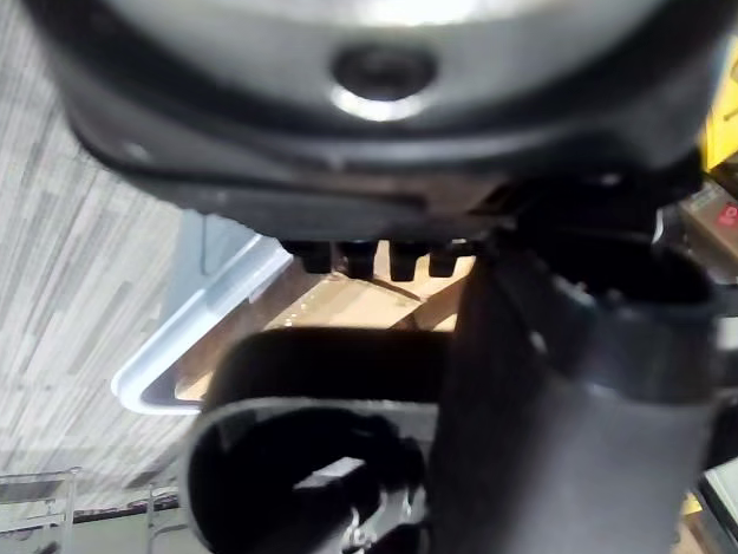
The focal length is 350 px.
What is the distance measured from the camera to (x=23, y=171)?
0.798 meters

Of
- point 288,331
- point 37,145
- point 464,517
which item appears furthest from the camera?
point 37,145

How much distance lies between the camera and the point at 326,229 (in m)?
0.079

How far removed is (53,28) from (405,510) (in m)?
0.157

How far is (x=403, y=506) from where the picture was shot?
0.440 feet

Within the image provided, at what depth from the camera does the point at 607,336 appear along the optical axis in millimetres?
39

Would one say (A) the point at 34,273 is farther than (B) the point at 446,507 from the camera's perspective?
Yes

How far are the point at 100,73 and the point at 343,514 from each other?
0.452 feet

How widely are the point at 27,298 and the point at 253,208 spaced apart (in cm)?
145.3

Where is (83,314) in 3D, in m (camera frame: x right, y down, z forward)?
(-0.953, 0.128, 1.219)

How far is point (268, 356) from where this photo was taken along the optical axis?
0.351ft

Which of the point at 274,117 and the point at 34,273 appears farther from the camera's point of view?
the point at 34,273

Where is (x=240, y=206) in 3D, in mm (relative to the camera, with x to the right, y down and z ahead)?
(-23, -13, 65)

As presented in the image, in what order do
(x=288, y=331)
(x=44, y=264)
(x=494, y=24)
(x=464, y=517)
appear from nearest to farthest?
(x=494, y=24) → (x=464, y=517) → (x=288, y=331) → (x=44, y=264)

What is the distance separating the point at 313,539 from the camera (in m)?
0.120

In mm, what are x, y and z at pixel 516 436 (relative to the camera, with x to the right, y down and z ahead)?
(20, 22, 47)

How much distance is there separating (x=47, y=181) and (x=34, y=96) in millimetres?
214

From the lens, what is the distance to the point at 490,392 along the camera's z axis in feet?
0.176

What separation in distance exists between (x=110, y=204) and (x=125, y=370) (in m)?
0.728

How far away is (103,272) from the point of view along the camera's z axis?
1097mm

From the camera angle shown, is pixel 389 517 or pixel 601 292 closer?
pixel 601 292

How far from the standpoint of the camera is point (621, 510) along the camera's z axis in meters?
0.042
